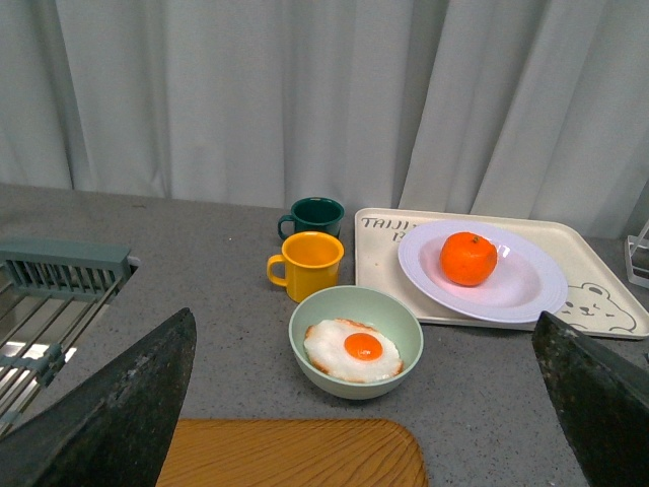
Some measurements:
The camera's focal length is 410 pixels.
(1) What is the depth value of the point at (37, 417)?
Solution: The point at (37, 417) is at a depth of 2.5 in.
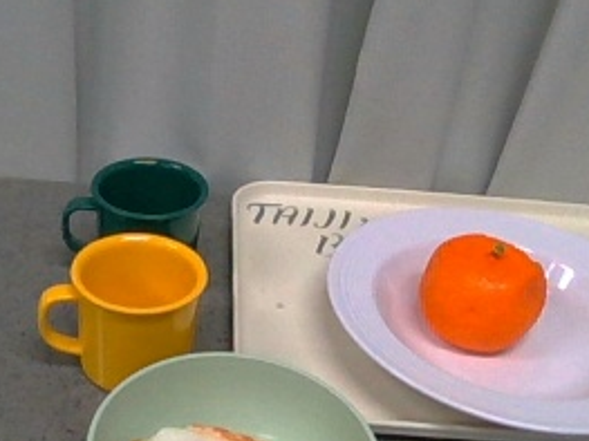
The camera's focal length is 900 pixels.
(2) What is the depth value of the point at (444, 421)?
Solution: The point at (444, 421) is at a depth of 20.7 in.
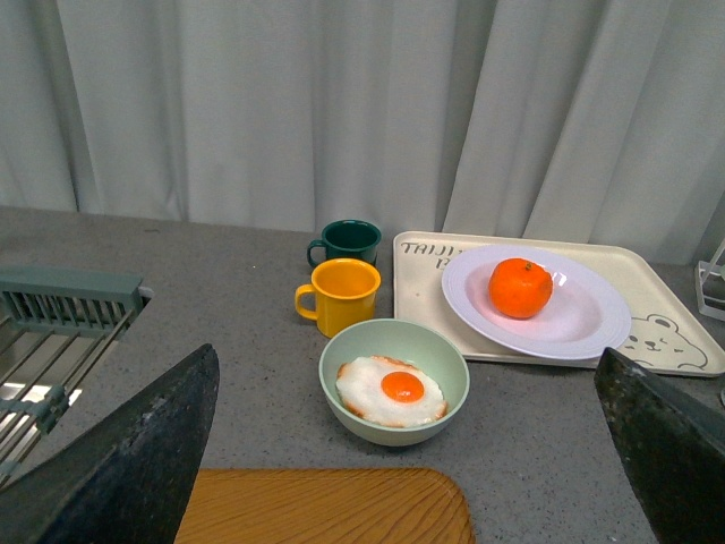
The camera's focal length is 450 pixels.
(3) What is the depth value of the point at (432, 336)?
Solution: The point at (432, 336) is at a depth of 17.8 in.
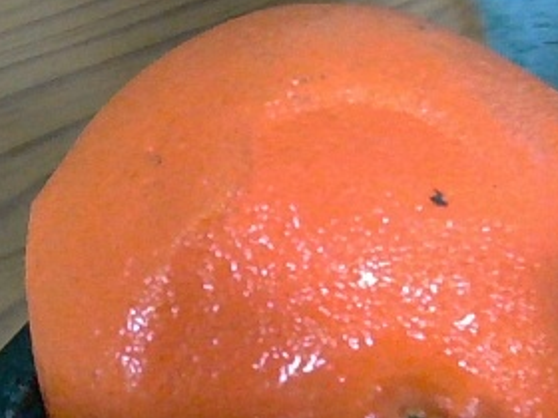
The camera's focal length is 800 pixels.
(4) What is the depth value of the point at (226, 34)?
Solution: The point at (226, 34) is at a depth of 3.2 in.
